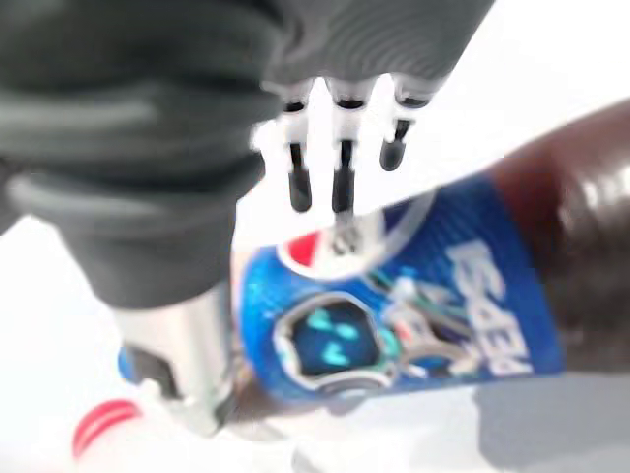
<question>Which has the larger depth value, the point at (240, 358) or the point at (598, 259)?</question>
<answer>The point at (240, 358).</answer>
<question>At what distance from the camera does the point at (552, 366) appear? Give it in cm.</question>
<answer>7.7 centimetres.</answer>
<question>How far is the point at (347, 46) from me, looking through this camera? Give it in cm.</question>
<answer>7.4 centimetres.</answer>
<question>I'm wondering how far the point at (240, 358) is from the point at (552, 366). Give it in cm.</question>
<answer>8.3 centimetres.</answer>
